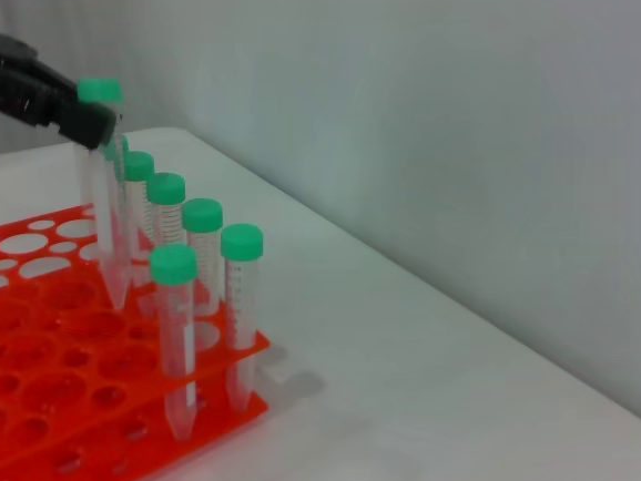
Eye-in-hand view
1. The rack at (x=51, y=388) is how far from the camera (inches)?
I'd estimate 12.6 in.
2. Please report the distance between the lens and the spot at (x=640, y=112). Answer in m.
It's roughly 0.352 m from the lens.
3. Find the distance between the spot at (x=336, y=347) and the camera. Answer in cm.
The spot at (x=336, y=347) sits about 42.9 cm away.
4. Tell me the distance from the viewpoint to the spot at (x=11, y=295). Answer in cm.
That's 37.7 cm.
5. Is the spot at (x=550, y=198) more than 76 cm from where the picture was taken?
no
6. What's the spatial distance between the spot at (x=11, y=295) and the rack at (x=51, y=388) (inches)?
Roughly 3.2 in.
